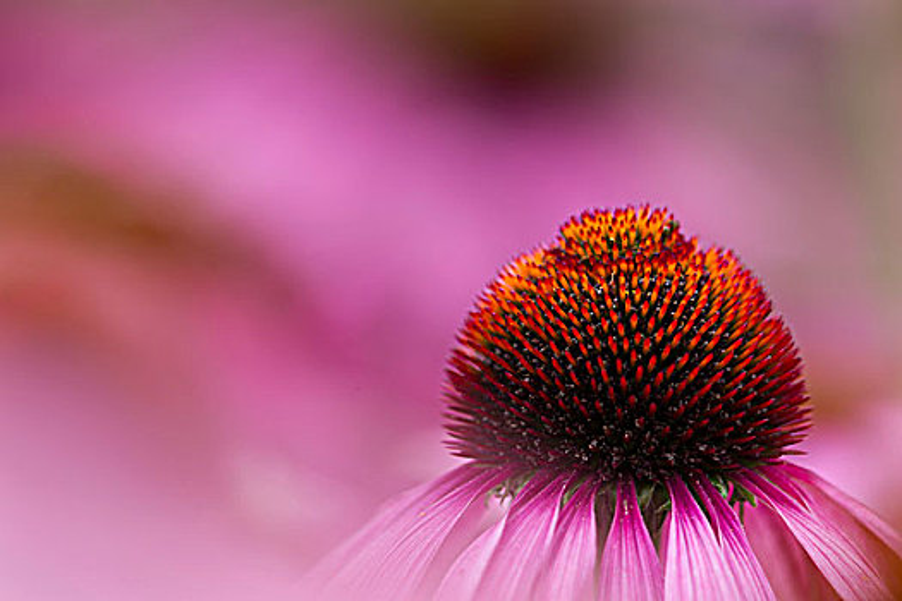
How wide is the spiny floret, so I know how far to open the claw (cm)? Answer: 3.4 cm
